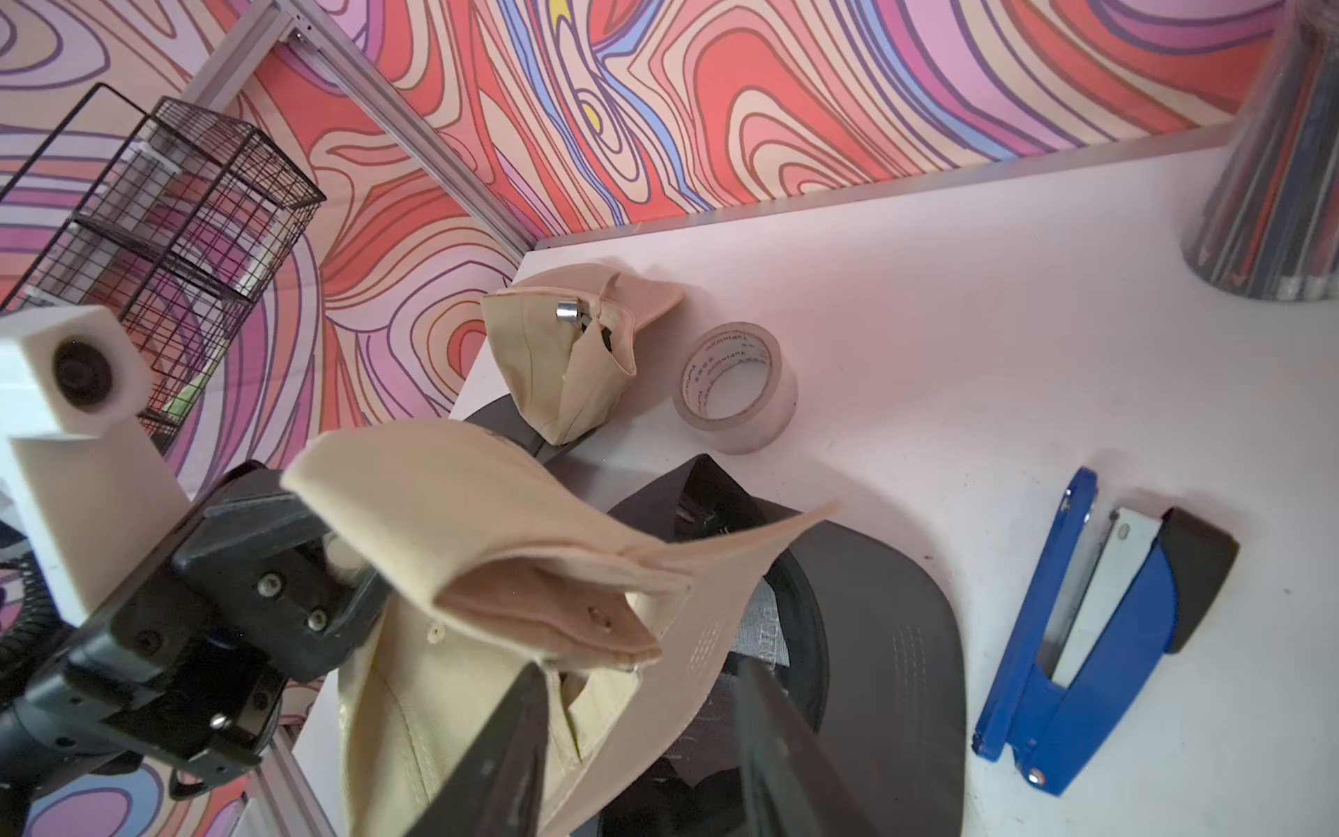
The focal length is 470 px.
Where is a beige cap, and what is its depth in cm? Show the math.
Position in the image: (546, 376)
Edge pixels: (504, 378), (674, 306)
Size in pixels = sqrt((674 - 504)^2 + (378 - 306)^2) = 185 px
Real size ≈ 20.4 cm
Distance = focal length * real size / size in pixels = 470 * 20.4 / 185 = 51.8 cm
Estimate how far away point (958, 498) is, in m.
0.310
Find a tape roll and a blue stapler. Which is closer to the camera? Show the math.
Tape roll: pixel (736, 344), depth ≈ 42.3 cm
Blue stapler: pixel (1164, 562), depth ≈ 22.9 cm
Compare the depths: 22.9 < 42.3
Closer to the camera: blue stapler
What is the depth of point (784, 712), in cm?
7.9
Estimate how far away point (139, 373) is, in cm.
16.2
